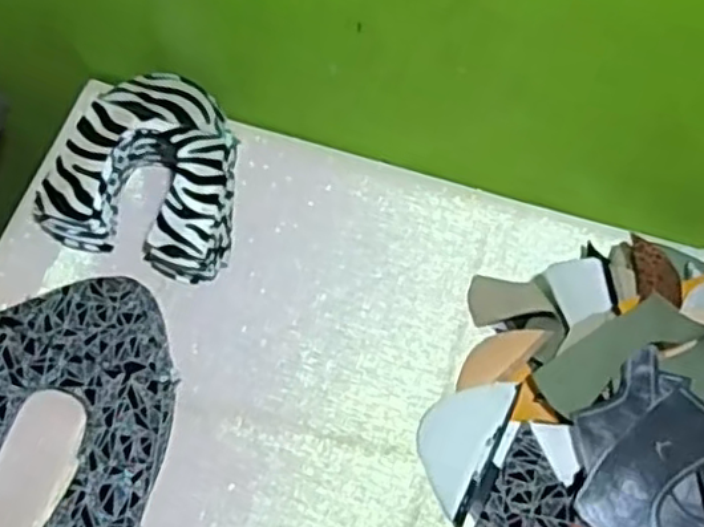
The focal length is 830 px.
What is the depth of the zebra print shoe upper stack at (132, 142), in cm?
76.4
